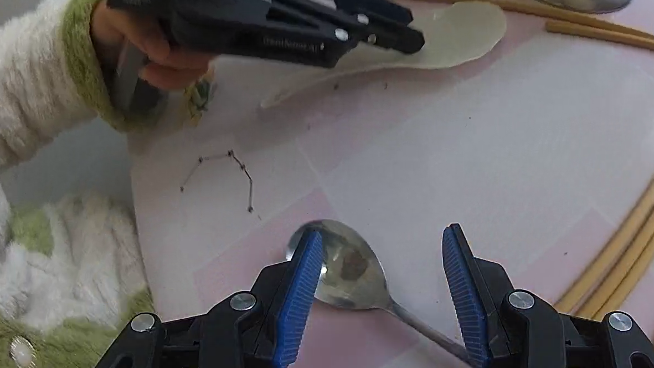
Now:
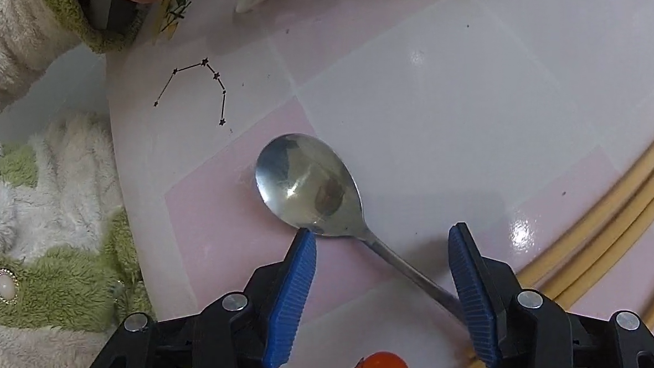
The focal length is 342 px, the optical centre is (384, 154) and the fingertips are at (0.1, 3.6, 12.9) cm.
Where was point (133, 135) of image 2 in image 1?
[159, 218]
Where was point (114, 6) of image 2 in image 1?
[138, 89]
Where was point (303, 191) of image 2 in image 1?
[332, 270]
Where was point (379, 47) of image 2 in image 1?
[393, 142]
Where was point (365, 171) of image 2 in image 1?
[388, 251]
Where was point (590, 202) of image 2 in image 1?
[590, 256]
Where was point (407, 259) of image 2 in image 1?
[429, 323]
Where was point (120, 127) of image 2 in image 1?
[144, 209]
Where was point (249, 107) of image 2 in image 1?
[276, 196]
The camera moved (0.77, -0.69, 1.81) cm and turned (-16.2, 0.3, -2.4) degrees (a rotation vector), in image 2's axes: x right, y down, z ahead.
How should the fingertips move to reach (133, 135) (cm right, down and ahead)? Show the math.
Same point in image 1: (159, 218)
Lens distortion: too large to triangulate
Depth: about 17.8 cm
Right of the camera: about -16.3 cm
Down from the camera: about -1.2 cm
Offset = (right, down, depth) - fingertips = (-16.3, -1.2, 17.8) - (0.1, 3.6, 12.9) = (-16.4, -4.8, 4.9) cm
Between the fingers? no
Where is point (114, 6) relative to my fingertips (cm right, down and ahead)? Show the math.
Same point in image 1: (138, 89)
Lens distortion: too large to triangulate
Depth: about 14.6 cm
Right of the camera: about -16.7 cm
Down from the camera: about -9.1 cm
Offset = (right, down, depth) - fingertips = (-16.7, -9.1, 14.6) - (0.1, 3.6, 12.9) = (-16.8, -12.7, 1.7) cm
Between the fingers? no
